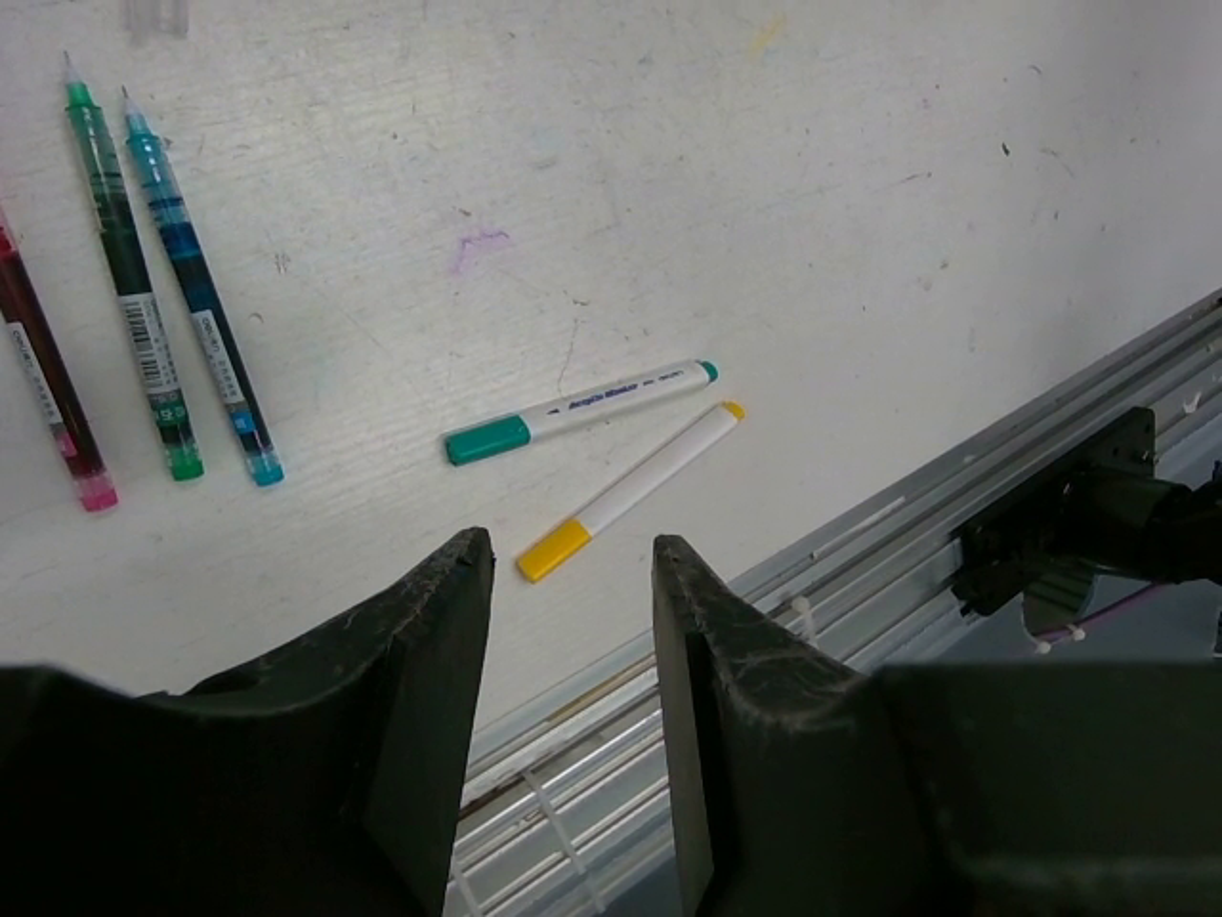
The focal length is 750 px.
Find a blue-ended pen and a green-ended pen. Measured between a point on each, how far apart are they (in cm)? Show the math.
Blue-ended pen: pixel (203, 306), depth ~ 22.9 cm
Green-ended pen: pixel (130, 287), depth ~ 21.8 cm
Gap in the image plane ~ 1.6 cm
Depth gap = 22.9 - 21.8 = 1.1 cm
Total distance = sqrt(gap in the image plane**2 + depth gap**2) = sqrt(1.6**2 + 1.1**2) = 1.9 cm
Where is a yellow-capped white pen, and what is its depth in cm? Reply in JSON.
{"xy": [657, 467], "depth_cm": 32.8}
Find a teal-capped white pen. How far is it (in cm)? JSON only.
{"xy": [611, 396], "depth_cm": 30.7}
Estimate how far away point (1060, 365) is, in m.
0.472
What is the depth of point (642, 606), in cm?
34.9
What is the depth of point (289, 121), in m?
0.236
